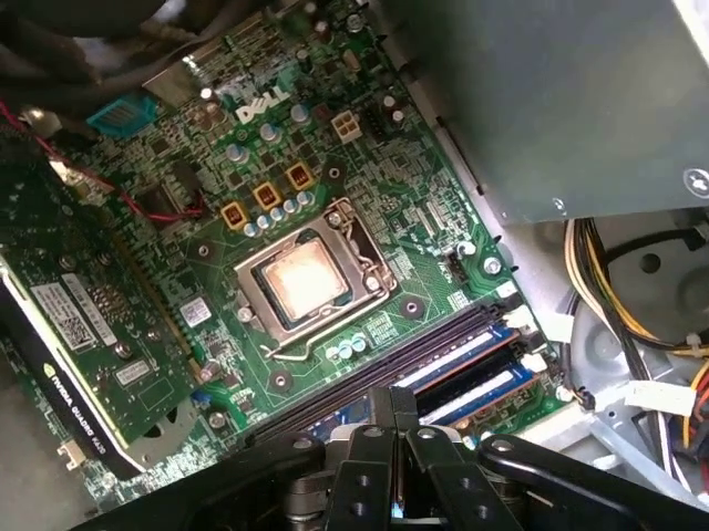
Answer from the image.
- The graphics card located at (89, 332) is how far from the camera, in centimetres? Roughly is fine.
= 16
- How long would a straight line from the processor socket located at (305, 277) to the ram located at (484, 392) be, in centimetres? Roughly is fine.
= 10
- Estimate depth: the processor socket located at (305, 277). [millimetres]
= 209
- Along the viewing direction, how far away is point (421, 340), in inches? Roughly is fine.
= 8
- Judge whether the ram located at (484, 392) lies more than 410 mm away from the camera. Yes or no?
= no
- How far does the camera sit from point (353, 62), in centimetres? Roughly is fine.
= 20
